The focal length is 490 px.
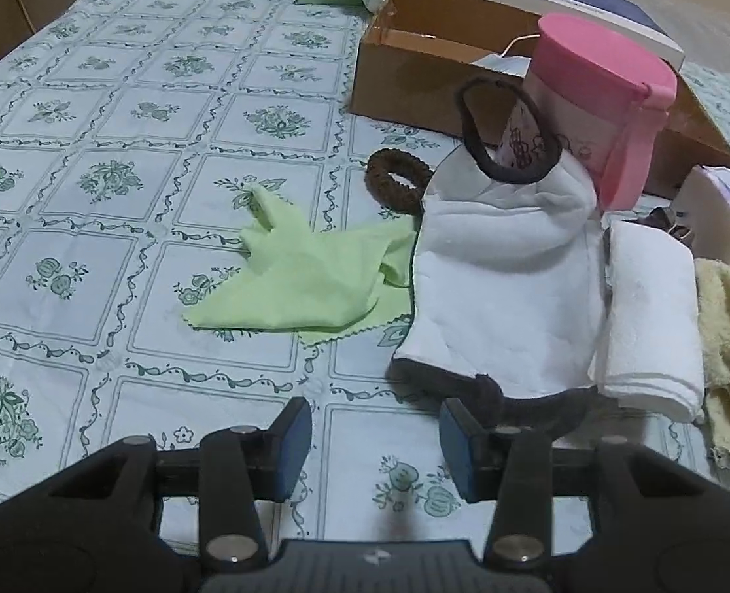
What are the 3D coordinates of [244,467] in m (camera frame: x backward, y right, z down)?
(-0.087, -0.023, 0.033)

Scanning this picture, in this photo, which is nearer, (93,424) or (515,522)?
(515,522)

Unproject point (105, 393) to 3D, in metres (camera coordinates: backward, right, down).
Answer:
(-0.204, -0.122, 0.046)

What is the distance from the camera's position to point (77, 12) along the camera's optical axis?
45.2 cm

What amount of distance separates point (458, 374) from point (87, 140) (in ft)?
1.027

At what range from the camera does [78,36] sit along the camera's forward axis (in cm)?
41.8

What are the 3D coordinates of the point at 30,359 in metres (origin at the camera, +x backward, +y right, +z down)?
(-0.205, -0.171, 0.033)

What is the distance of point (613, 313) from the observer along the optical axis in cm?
21.4

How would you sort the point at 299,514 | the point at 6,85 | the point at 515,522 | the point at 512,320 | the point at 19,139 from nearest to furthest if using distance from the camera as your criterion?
the point at 515,522, the point at 299,514, the point at 512,320, the point at 19,139, the point at 6,85

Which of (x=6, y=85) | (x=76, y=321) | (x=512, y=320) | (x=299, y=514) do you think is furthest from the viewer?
(x=6, y=85)

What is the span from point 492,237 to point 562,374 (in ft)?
0.278

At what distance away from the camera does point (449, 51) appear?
0.477m

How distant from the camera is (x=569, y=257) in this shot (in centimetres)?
26.3

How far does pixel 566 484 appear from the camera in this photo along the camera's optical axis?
90 millimetres

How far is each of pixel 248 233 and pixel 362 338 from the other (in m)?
0.084

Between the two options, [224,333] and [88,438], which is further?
[224,333]

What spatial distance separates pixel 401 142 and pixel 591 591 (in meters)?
0.344

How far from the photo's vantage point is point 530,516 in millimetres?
69

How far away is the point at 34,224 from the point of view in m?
0.257

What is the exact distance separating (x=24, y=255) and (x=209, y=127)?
0.166 meters

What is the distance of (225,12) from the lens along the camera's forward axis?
19.11 inches

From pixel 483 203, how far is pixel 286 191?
0.123 metres

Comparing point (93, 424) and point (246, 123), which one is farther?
point (246, 123)
